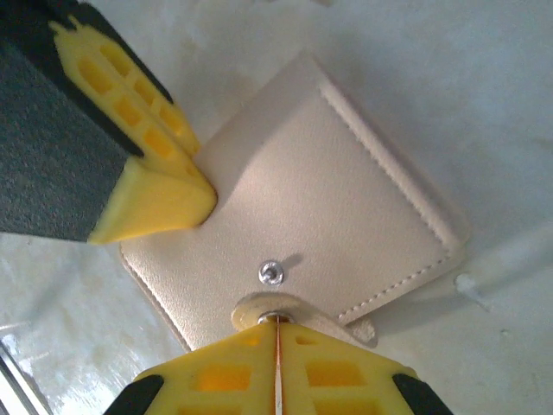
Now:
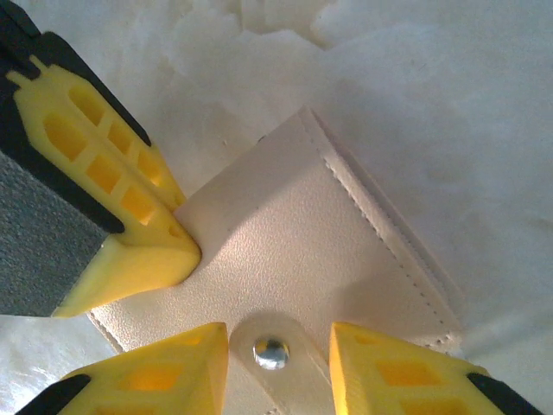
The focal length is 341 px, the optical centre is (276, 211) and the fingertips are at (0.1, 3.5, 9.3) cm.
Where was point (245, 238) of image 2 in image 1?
[254, 175]
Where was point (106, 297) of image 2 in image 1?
[134, 228]
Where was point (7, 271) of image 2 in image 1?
[50, 191]
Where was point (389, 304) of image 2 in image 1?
[391, 231]
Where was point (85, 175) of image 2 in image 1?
[111, 107]
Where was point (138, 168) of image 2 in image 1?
[160, 117]
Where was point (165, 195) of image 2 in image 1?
[184, 144]
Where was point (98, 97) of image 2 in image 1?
[126, 57]
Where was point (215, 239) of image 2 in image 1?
[228, 179]
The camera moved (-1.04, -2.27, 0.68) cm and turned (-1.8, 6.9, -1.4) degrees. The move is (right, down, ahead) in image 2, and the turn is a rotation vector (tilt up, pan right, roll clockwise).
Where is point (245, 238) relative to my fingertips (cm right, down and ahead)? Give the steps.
Same point in image 1: (254, 175)
Lens distortion: small
Corrected for the turn = (254, 175) rotated by (1.8, -6.9, 1.4) degrees = (213, 162)
Shift in y = 162 − 238 = -76 px
Pixels from centre = 162 − 211 = -49 px
Depth = (focal length × move down − pixels from centre × move ahead) / shift = (341 × (-2.27) − (-49) × 0.68) / (-76) = (-774.07 − (-33.32)) / (-76) = -740.75 / (-76) = 9.7 cm
Right of the camera = (x − centre x) × depth / focal length = (245 − 276) × 9.7 / 341 = -0.9 cm
Down from the camera = (y − centre y) × depth / focal length = (238 − 211) × 9.7 / 341 = 0.8 cm
From the fingertips = (right, down, depth) − fingertips = (-0.9, 0.8, 9.7) − (0.1, 3.5, 9.3) = (-1.0, -2.7, 0.4) cm
Would the fingertips close on that exact spot? no
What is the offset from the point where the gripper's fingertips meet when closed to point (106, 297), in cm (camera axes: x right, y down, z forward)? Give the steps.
Same point in image 1: (134, 228)
Lens distortion: small
Corrected for the turn = (134, 228) rotated by (1.8, -6.9, 1.4) degrees = (83, 214)
Shift in y = 214 − 297 = -83 px
Pixels from centre = 214 − 211 = 3 px
Depth = (focal length × move down − pixels from centre × move ahead) / shift = (341 × (-2.27) − 3 × 0.68) / (-83) = (-774.07 − 2.04) / (-83) = -776.11 / (-83) = 9.4 cm
Right of the camera = (x − centre x) × depth / focal length = (106 − 276) × 9.4 / 341 = -4.7 cm
Down from the camera = (y − centre y) × depth / focal length = (297 − 211) × 9.4 / 341 = 2.4 cm
From the fingertips = (right, down, depth) − fingertips = (-4.7, 2.4, 9.4) − (0.1, 3.5, 9.3) = (-4.8, -1.1, 0.1) cm
Would the fingertips close on that exact spot? maybe
